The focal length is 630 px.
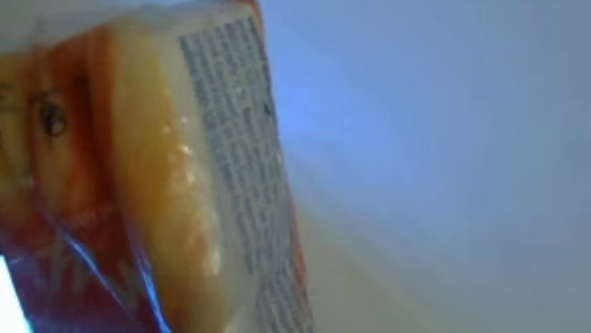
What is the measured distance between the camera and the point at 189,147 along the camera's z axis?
0.255ft

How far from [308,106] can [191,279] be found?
0.128 meters

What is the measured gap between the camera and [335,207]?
0.722 feet

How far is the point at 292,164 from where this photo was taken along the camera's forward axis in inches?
8.36

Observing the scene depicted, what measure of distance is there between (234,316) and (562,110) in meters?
0.141

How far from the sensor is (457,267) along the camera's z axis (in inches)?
8.94

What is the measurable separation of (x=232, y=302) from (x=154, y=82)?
0.096ft

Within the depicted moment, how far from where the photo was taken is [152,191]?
0.077m

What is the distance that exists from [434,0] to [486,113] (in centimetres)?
3.8

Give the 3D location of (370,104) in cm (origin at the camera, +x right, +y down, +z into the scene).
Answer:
(2.2, -1.9, 19.5)

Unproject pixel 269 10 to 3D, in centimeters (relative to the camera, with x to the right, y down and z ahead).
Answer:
(-0.8, -4.5, 18.3)

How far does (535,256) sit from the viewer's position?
21.9cm

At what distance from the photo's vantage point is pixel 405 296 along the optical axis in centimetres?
23.8

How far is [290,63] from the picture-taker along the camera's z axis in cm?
19.2

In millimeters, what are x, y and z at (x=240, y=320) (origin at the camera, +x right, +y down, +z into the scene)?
(-7, 20, 80)

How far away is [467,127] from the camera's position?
0.195 meters
